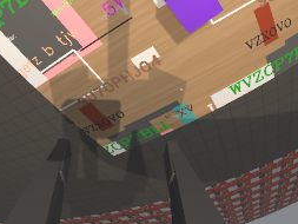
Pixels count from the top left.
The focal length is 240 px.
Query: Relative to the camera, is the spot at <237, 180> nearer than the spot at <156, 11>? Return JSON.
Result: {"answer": false}
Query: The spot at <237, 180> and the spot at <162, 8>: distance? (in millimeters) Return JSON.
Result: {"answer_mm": 2595}
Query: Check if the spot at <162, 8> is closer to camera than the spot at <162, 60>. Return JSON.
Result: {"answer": true}
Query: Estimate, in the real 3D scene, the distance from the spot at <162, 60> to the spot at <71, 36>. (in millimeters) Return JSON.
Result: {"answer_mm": 110}
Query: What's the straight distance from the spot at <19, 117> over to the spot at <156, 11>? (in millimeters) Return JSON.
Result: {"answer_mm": 251}
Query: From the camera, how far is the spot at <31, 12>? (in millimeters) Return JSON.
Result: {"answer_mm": 218}
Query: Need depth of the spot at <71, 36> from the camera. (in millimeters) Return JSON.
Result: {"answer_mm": 244}
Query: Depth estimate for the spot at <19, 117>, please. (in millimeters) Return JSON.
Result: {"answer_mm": 324}
